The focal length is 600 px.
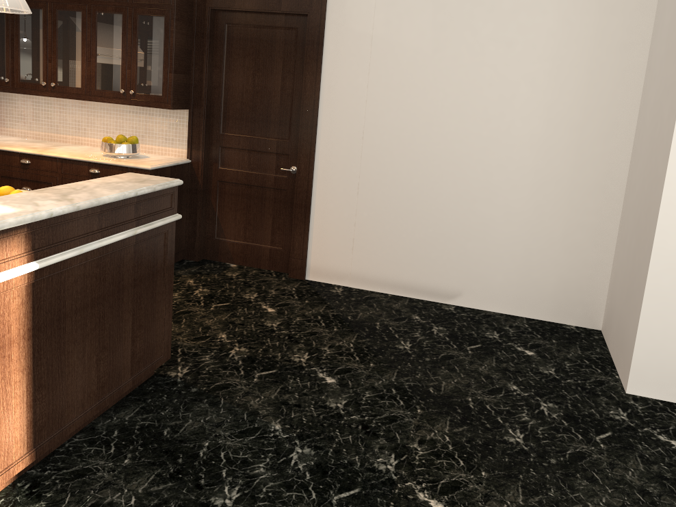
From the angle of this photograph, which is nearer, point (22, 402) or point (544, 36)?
point (22, 402)

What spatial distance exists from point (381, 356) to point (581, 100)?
232cm

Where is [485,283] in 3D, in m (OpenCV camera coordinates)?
(1.16, 0.23, 4.78)

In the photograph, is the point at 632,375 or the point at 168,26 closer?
the point at 632,375

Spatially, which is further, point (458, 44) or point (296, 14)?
point (296, 14)

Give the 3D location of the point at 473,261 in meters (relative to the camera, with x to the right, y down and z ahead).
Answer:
(1.07, 0.06, 4.77)

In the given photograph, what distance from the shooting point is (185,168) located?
205 inches

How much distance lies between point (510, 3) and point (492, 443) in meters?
3.02

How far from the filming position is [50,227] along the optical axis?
231 cm

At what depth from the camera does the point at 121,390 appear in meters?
2.97

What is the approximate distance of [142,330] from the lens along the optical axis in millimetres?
3076

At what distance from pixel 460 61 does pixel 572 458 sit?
9.28 feet

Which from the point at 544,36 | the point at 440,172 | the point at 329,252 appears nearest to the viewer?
the point at 544,36

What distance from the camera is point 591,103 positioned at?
4256 millimetres

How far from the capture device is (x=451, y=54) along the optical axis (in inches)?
174

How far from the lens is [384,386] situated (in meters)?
3.49

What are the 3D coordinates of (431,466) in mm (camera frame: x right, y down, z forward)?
(420, 951, 2812)

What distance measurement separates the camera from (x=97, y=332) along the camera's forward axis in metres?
2.72

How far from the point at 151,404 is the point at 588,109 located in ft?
11.4

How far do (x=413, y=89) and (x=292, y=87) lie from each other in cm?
103

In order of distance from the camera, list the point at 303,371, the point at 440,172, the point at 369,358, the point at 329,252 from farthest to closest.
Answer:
the point at 329,252 > the point at 440,172 > the point at 369,358 > the point at 303,371

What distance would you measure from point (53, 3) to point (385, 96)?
2907mm

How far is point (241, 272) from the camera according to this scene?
17.2 ft
